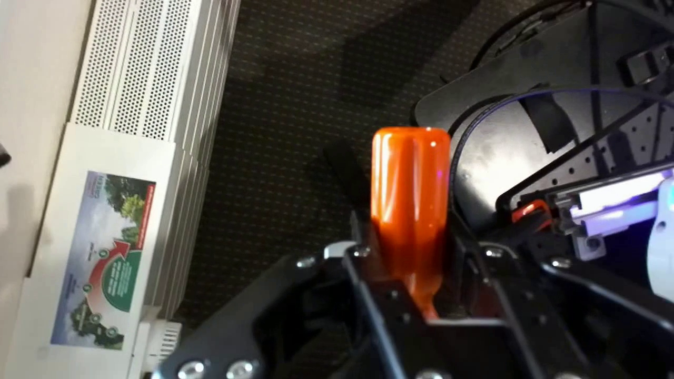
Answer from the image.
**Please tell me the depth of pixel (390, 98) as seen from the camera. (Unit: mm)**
Looks like 1188 millimetres.

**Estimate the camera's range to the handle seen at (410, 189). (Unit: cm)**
That's 14.3 centimetres.

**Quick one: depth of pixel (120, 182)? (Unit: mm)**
Pixel (120, 182) sits about 441 millimetres away.

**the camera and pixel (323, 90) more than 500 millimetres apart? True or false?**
true

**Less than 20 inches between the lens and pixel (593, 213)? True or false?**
true

